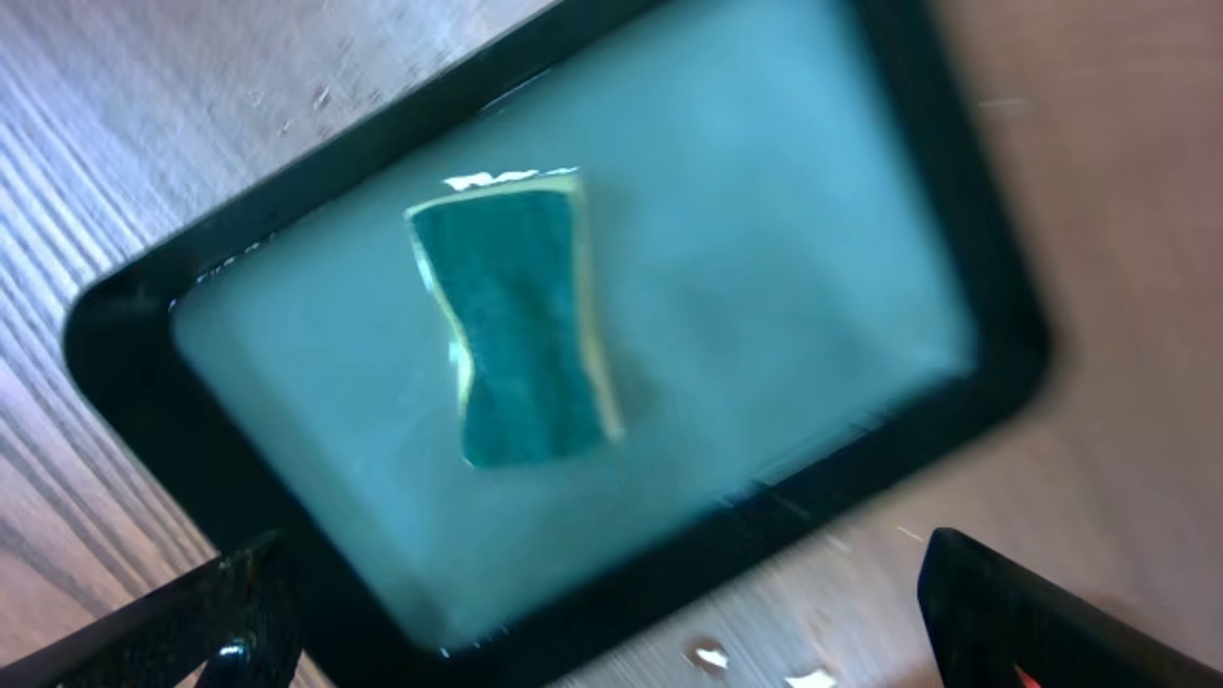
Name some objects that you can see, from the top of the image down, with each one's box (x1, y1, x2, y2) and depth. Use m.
1. black tray: [65, 0, 1051, 686]; 0.190 m
2. green sponge: [407, 174, 621, 466]; 0.188 m

